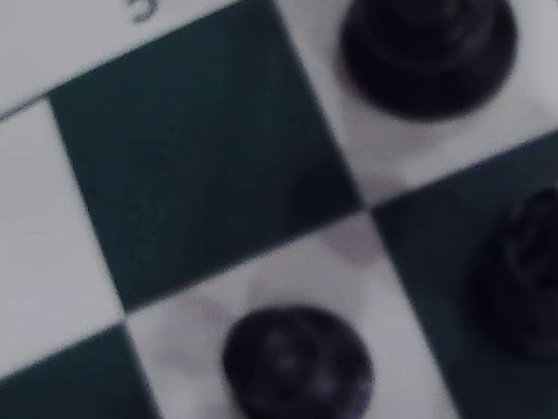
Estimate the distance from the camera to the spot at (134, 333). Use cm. around 16.4 centimetres
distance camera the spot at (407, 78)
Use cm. around 15.5 centimetres
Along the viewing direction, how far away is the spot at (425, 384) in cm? around 15.5 centimetres
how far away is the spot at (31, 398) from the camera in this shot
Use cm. around 16.4 centimetres
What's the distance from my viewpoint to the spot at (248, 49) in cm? around 17.0 centimetres
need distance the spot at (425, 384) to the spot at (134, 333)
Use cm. around 4.2 centimetres
